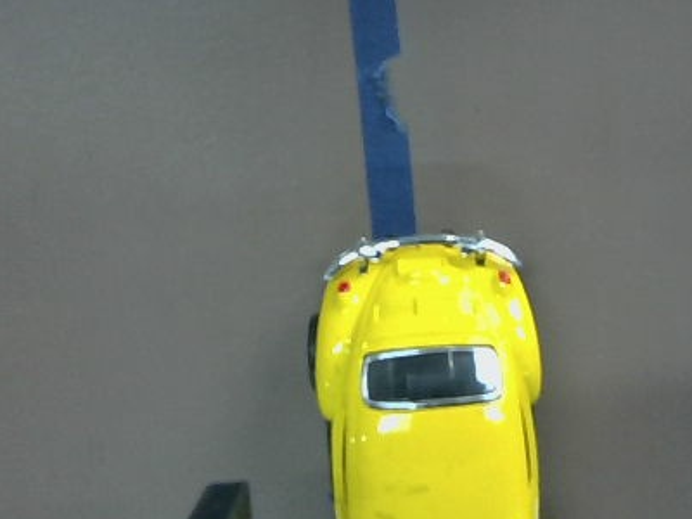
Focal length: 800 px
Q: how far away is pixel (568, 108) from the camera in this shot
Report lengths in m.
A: Its depth is about 0.170 meters.
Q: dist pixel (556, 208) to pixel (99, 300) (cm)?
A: That's roughly 10.4 centimeters.
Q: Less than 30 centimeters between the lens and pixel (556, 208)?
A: yes
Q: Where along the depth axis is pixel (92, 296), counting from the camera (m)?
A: 0.187 meters from the camera.
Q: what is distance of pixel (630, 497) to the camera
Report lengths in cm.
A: 18.8 centimeters, roughly.
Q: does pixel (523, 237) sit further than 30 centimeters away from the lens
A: no
